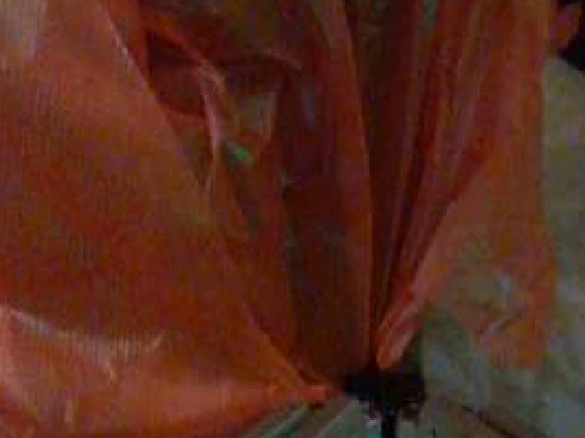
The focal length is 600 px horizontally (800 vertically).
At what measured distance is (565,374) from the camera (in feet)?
1.193

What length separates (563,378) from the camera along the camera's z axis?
0.362m

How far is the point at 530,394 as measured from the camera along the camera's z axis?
35.7 cm

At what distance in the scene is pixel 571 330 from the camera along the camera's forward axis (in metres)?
0.387

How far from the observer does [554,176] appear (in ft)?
1.624
